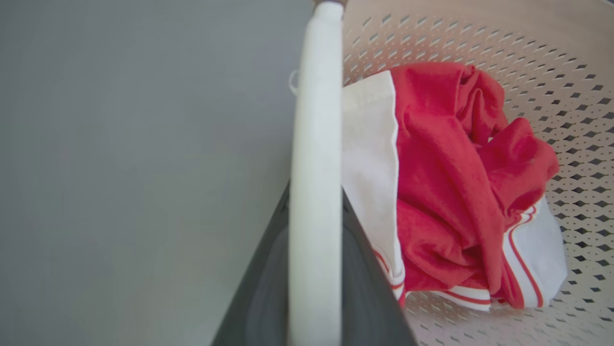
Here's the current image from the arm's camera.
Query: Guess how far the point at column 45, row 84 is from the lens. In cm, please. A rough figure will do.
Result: 19
